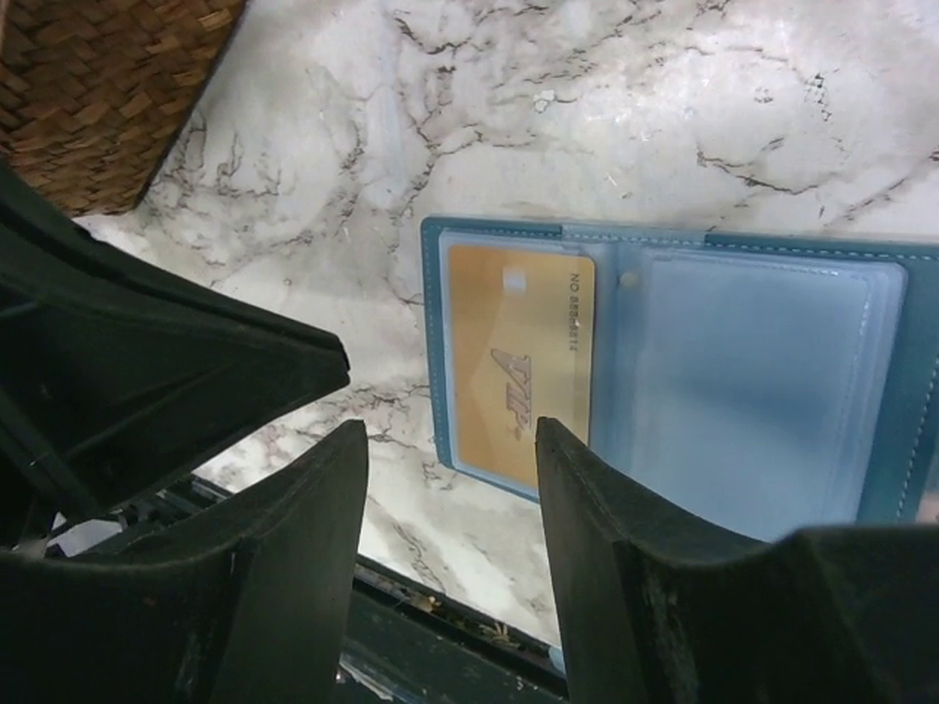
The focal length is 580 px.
Relative to the gripper's fingertips, what are the x, y and z of the gold credit card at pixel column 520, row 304? Camera axes x right, y up, z backward; units cm.
(2.1, 3.6, -3.8)
